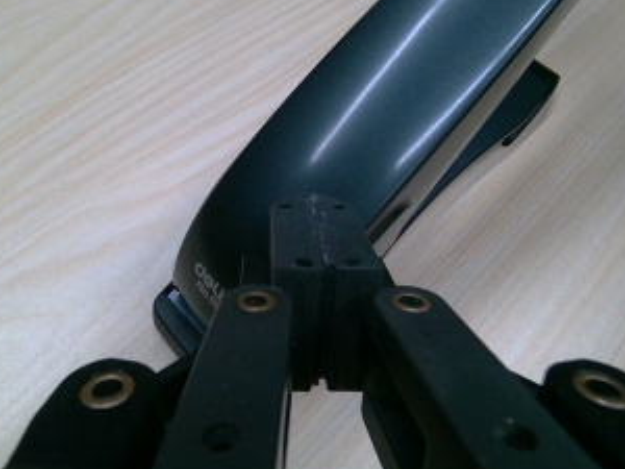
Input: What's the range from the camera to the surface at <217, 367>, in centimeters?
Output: Close to 6.0 cm.
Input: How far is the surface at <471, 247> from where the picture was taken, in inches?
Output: Somewhere near 7.9 in.
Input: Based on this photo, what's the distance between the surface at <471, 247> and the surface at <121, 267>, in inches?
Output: Close to 5.7 in.
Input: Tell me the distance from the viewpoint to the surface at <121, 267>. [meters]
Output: It's 0.170 m away.
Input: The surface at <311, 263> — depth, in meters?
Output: Close to 0.082 m.
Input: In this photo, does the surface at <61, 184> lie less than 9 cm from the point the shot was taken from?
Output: Nope.
